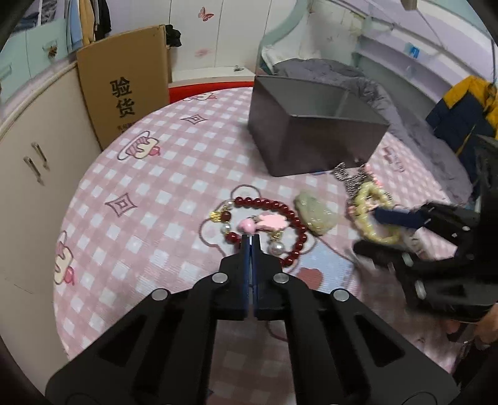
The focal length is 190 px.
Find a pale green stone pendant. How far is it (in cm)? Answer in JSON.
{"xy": [316, 215], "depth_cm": 15.5}
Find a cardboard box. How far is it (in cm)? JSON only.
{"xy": [124, 87], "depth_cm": 66.9}
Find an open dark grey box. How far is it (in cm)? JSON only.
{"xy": [311, 137], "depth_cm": 15.4}
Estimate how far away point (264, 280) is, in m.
0.080
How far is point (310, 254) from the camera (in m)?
0.139
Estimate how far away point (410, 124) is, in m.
0.864
